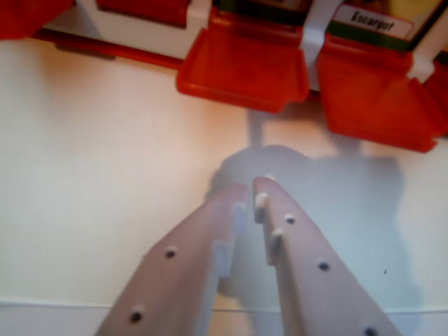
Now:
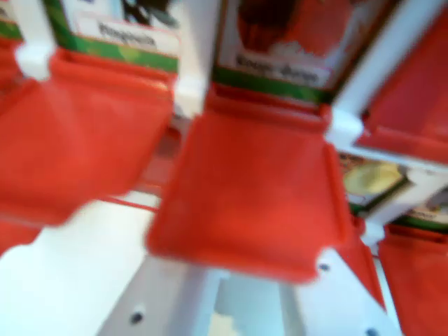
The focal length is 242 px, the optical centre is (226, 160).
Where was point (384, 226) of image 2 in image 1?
[432, 67]
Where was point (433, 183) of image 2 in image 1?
out of view
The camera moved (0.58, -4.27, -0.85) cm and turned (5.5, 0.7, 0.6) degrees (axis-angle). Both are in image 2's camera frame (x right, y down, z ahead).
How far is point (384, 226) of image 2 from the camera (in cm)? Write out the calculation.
In image 1: (432, 67)
Lens distortion: small
Without the rotation = (432, 67) rotated by (-5.5, -0.7, -0.6) degrees = (420, 92)
Disparity in y = 92 - 226 = -134 px
Pixels from centre = 92 - 160 = -68 px
Depth = (focal length * move down - pixels from centre * move ahead) / disparity = (242 * (-4.27) - (-68) * (-0.85)) / (-134) = (-1033.34 - 57.8) / (-134) = -1091.14 / (-134) = 8.1 cm
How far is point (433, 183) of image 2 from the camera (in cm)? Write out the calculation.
In image 1: out of view, so can't triangulate
Depth by eye: about 6.1 cm
